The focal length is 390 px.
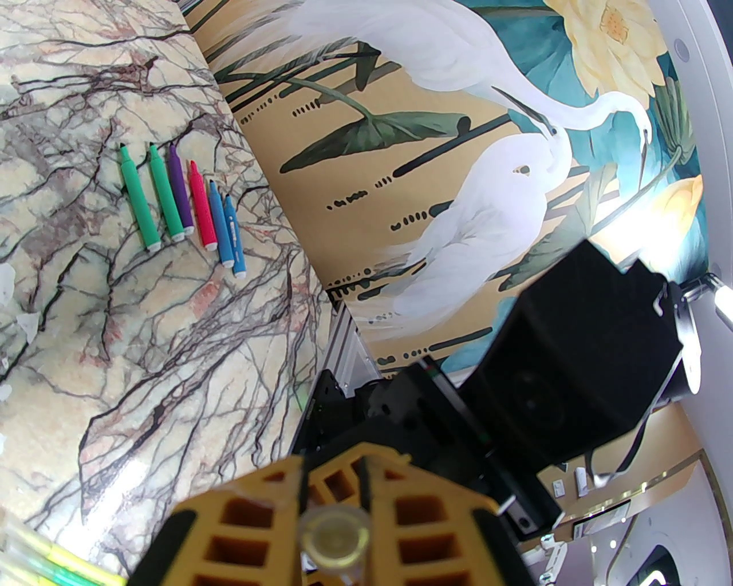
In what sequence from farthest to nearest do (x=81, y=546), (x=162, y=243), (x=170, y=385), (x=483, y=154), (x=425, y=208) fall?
1. (x=425, y=208)
2. (x=483, y=154)
3. (x=162, y=243)
4. (x=170, y=385)
5. (x=81, y=546)

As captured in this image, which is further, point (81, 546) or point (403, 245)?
point (403, 245)

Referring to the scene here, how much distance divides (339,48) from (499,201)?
0.406 m

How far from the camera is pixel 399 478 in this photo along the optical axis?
0.074 m

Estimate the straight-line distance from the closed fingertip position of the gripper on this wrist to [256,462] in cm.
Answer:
33.4

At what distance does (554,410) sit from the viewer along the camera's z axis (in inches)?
2.83

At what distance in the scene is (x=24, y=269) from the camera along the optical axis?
0.684ft

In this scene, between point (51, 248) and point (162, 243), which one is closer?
point (51, 248)

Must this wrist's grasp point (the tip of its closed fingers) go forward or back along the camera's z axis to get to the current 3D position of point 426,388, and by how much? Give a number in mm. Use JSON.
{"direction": "forward", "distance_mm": 48}

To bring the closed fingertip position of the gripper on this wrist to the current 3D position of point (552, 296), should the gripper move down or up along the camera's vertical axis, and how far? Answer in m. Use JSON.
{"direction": "up", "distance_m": 0.043}

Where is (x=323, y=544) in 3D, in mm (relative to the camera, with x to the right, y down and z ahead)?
(-2, 51, 60)

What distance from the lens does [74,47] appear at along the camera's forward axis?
0.285 metres

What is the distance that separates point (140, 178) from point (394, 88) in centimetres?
46.0

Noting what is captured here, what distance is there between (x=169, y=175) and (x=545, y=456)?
438 mm

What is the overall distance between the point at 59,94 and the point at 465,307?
0.773 meters

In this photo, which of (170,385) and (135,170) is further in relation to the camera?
(135,170)

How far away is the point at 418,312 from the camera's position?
781 millimetres

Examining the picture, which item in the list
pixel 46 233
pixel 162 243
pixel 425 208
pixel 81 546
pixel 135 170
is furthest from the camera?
pixel 425 208

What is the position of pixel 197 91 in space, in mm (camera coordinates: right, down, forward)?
(-212, -296, 515)

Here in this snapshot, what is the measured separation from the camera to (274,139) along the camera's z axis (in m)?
0.677

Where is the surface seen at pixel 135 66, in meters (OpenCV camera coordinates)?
(-0.257, -0.281, 0.385)

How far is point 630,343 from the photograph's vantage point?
61 mm

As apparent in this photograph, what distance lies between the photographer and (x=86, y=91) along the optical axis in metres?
0.300

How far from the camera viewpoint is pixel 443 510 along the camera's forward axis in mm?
61

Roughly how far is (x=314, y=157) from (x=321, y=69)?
0.169 metres

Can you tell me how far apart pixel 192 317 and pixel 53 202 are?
0.186m

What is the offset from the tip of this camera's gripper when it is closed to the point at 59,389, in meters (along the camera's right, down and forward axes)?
(-0.189, 0.032, 0.118)
